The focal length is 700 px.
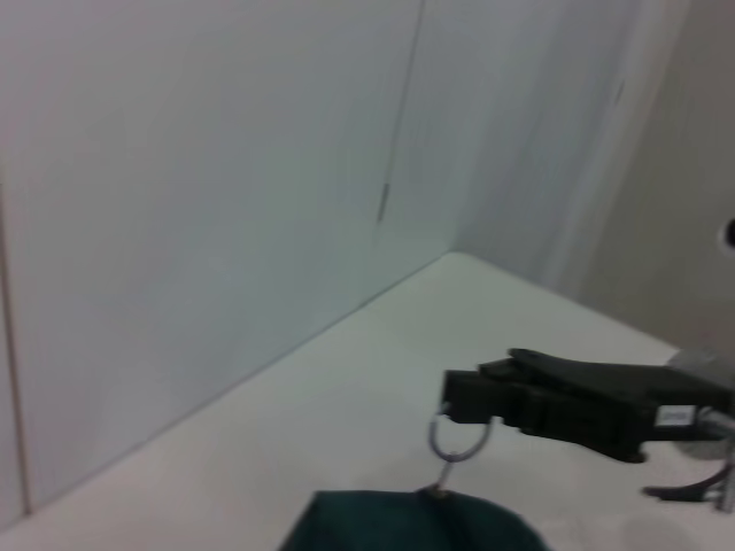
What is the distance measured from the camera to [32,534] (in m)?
0.468

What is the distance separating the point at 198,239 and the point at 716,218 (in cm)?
145.3

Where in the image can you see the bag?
(414, 522)

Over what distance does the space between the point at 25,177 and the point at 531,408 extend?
0.288 m

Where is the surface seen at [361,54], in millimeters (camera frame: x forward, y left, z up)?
(554, 0, 177)

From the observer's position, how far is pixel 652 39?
1.314m

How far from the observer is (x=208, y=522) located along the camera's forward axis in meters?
0.501

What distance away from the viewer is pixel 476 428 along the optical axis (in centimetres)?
63.8

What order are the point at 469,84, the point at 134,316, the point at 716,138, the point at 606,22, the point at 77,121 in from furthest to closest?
the point at 716,138
the point at 606,22
the point at 469,84
the point at 134,316
the point at 77,121

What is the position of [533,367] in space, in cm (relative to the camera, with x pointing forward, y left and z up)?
(38.5, -9.5, -4.9)

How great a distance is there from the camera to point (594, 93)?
115.1 centimetres

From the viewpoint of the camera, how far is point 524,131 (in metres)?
0.954

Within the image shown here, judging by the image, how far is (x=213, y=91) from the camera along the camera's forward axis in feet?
1.441

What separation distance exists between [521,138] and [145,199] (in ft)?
2.123

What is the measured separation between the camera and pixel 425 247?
0.849 m

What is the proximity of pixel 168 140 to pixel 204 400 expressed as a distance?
9.85 inches

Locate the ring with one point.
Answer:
(456, 442)

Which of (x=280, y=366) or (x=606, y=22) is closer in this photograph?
(x=280, y=366)

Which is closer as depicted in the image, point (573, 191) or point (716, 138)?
point (573, 191)
